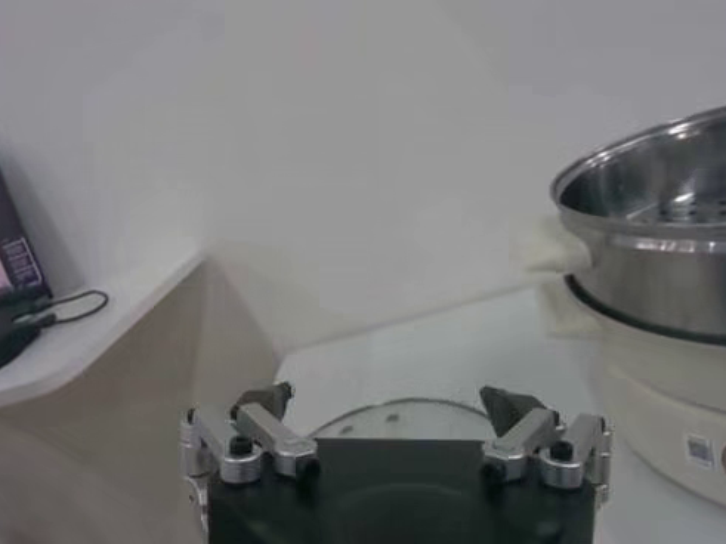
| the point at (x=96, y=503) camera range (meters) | 0.964 |
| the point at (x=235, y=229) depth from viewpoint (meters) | 0.742 |
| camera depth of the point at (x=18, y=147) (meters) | 0.728 |
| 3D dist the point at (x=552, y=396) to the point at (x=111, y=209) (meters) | 0.672 |
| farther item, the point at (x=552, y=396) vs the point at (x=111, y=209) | point at (x=111, y=209) |
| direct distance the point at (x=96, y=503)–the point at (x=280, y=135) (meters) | 0.820 |
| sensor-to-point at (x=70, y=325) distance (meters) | 0.568 |
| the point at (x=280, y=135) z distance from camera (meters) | 0.689 |
